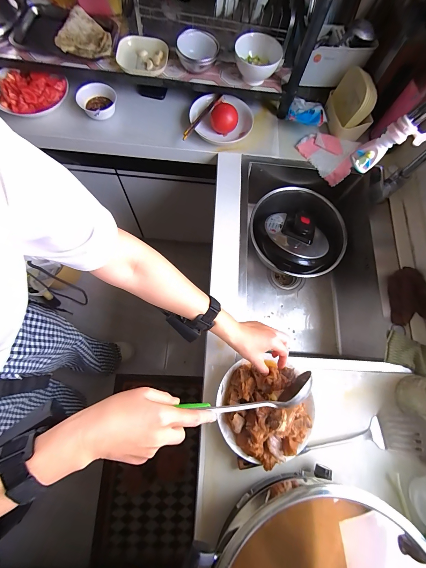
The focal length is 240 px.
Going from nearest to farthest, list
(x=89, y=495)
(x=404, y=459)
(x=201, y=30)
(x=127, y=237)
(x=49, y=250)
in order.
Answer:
(x=49, y=250) → (x=127, y=237) → (x=404, y=459) → (x=201, y=30) → (x=89, y=495)

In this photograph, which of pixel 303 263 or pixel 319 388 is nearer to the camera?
pixel 319 388

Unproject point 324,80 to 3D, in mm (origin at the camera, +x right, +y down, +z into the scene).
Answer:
(338, -618, 741)

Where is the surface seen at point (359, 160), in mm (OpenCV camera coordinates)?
(289, -245, 482)

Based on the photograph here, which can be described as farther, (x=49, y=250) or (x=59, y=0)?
(x=59, y=0)

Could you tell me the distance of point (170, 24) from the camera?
2.204 ft

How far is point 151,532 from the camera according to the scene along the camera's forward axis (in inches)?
45.37

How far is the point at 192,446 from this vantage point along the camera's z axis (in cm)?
127.3

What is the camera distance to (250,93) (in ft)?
2.340

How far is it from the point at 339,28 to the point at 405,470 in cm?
114.5

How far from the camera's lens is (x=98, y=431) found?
0.858 ft

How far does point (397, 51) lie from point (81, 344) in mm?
1184

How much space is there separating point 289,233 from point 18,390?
2.528 ft

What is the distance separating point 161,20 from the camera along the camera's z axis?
0.673 m

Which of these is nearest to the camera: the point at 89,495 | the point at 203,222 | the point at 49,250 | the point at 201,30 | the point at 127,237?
the point at 49,250

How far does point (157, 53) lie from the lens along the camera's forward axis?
67.9 centimetres

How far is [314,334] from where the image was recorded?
80.2cm

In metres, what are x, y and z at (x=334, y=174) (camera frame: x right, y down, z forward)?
(0.370, -0.334, 0.740)

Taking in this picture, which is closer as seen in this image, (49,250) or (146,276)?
(49,250)

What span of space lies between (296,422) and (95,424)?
1.295 ft

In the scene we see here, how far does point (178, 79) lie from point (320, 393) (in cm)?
90.4

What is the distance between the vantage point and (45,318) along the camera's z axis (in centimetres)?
56.1

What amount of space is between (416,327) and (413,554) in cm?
46.7
